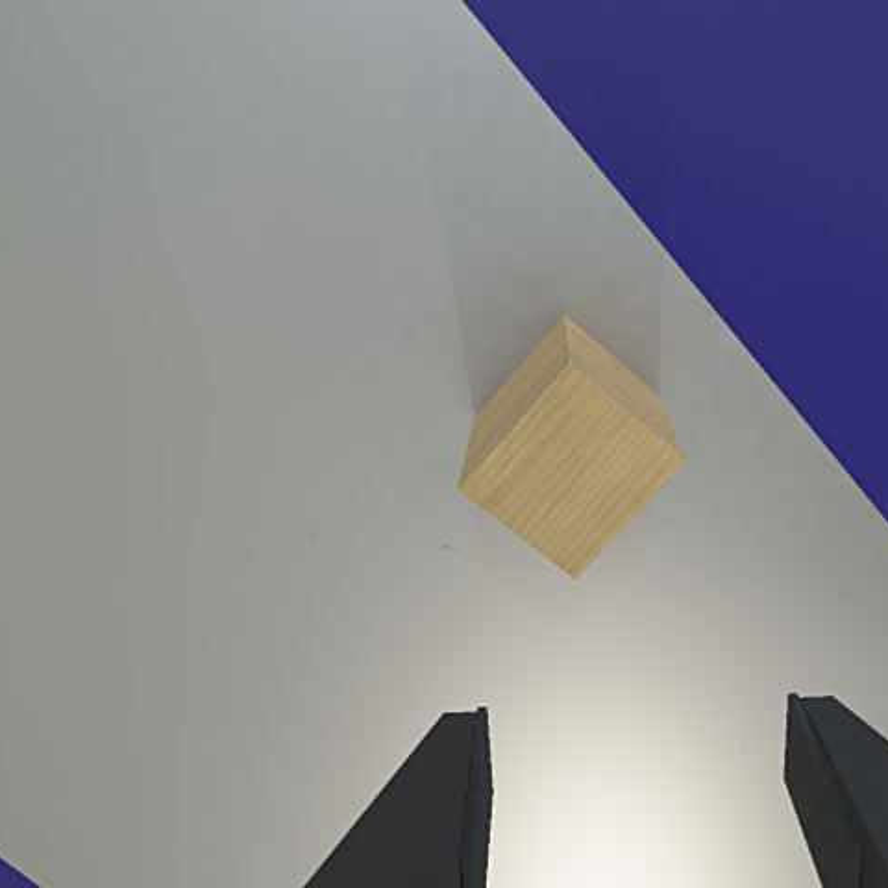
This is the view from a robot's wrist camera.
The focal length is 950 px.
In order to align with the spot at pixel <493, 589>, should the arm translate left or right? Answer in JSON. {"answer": "left"}
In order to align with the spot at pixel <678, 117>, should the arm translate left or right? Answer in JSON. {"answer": "right"}
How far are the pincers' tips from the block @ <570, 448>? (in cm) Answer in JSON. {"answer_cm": 11.1}
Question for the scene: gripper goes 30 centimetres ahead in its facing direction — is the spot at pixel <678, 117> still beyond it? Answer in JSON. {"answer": false}
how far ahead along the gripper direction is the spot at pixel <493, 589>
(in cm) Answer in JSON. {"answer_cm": 17.1}
